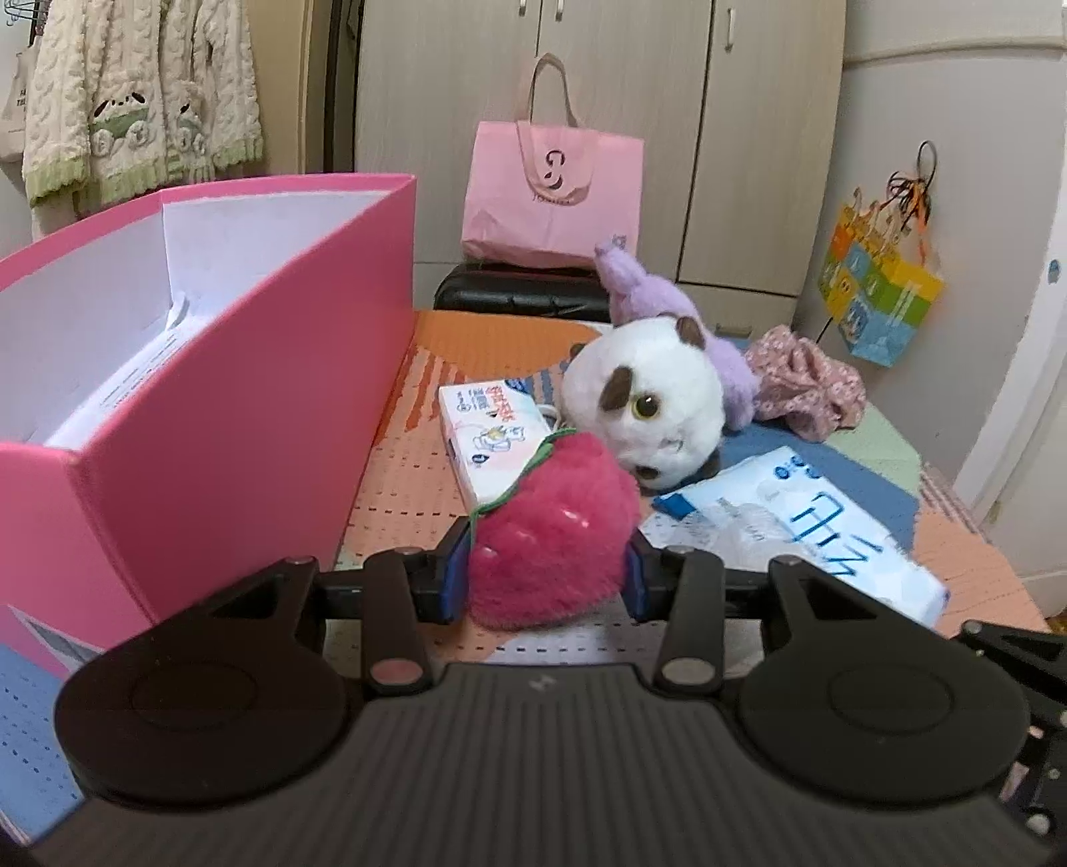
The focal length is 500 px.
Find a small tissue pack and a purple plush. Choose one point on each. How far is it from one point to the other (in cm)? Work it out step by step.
Small tissue pack: at (486, 432), depth: about 21.2 cm
Purple plush: at (639, 293), depth: about 25.4 cm
Difference in the image plane: about 10.3 cm
Depth difference = 25.4 - 21.2 = 4.2 cm
Distance = sqrt(difference in the image plane^2 + depth difference^2) = sqrt(10.3^2 + 4.2^2) = 11.1 cm
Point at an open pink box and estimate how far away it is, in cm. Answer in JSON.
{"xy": [220, 432], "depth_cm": 8.4}
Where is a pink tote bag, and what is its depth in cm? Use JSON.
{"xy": [554, 192], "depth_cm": 83.5}
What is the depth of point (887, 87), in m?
0.69
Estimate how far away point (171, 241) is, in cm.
27.9
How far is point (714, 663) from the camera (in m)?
0.06
